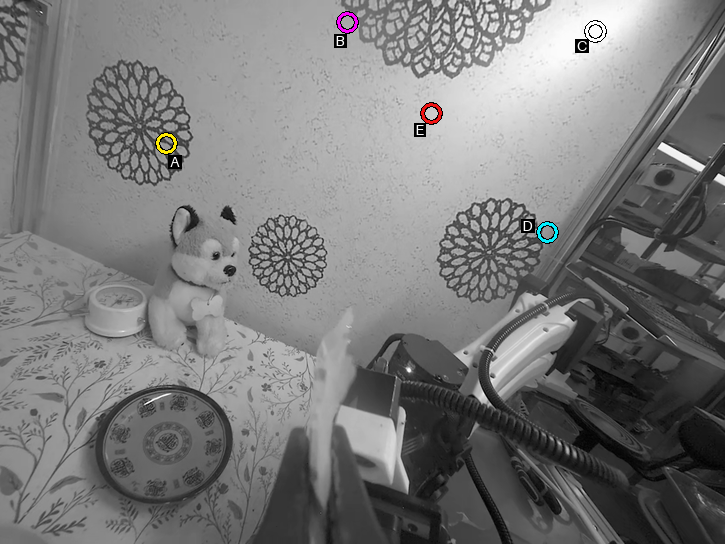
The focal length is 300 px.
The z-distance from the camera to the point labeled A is 57.4 centimeters.
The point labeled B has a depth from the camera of 54.1 centimeters.
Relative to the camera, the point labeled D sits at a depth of 67.1 centimeters.
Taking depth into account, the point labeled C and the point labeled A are 80.3 centimeters apart.
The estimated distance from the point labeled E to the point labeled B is 21.3 centimeters.
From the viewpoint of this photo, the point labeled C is 57.0 centimeters away.
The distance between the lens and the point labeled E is 59.0 centimeters.
